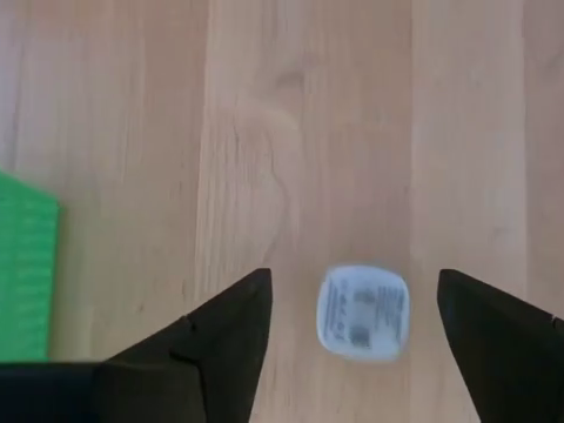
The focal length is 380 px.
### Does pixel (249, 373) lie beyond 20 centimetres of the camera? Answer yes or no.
No.

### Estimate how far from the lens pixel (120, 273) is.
Pixel (120, 273) sits about 17.3 centimetres away.

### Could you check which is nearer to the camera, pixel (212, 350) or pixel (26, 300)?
Pixel (212, 350) is closer to the camera.

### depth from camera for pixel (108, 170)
Maybe 17.9 centimetres.

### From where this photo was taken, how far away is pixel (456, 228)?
Close to 14.5 centimetres.

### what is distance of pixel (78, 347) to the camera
Depth: 17.5 centimetres.

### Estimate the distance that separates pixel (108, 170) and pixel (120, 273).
Best guess: 4.6 centimetres.

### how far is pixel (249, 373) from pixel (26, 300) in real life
12.1 centimetres

